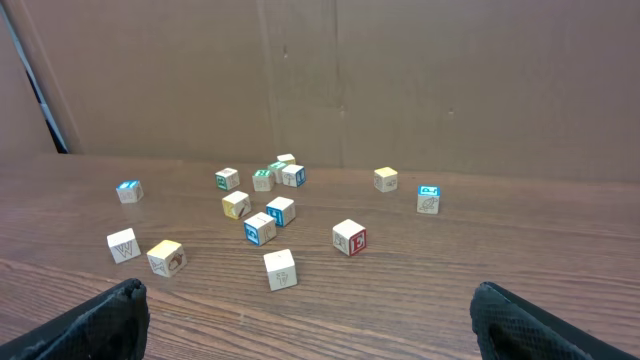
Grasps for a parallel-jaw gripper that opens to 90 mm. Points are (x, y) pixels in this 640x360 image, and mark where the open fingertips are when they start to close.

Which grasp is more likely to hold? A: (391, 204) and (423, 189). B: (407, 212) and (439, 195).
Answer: B

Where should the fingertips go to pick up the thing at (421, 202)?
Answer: [[403, 200], [454, 208]]

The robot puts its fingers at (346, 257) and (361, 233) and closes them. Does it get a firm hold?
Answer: Yes

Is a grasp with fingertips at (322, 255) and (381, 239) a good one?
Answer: Yes

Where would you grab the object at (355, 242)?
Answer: [[327, 243], [369, 249]]

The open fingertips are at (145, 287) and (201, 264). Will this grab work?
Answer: No

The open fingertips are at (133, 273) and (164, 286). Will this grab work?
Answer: No

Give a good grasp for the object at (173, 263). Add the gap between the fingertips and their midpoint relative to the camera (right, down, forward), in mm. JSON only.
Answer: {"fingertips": [[142, 274], [194, 253]], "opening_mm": 64, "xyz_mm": [-186, 106, 406]}

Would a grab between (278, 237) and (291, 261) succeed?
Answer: No

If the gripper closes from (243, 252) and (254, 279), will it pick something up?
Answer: No

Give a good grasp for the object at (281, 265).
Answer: [[258, 281], [303, 269]]

